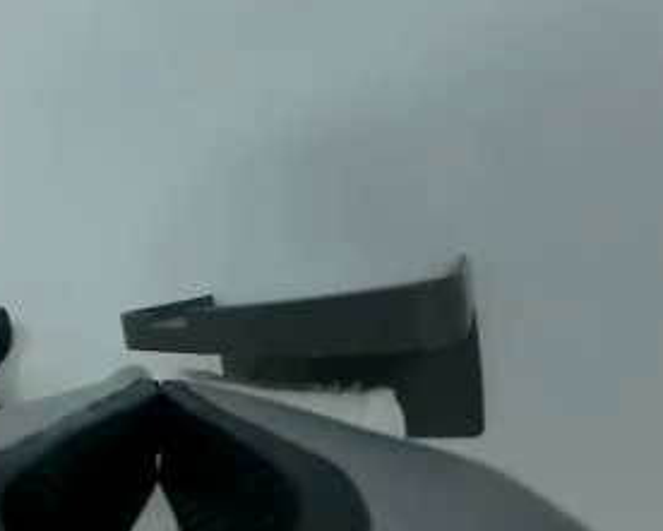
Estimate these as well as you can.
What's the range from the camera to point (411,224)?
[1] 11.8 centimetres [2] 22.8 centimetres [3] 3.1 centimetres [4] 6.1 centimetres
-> 2
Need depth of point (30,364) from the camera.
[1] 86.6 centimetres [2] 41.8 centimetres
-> 2
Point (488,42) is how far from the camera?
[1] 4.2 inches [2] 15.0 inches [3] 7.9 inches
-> 3
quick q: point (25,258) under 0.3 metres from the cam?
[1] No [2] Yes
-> 1
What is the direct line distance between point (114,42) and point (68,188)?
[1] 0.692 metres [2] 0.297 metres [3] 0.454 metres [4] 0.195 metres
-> 4
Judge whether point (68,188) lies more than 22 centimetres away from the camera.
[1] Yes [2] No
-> 1
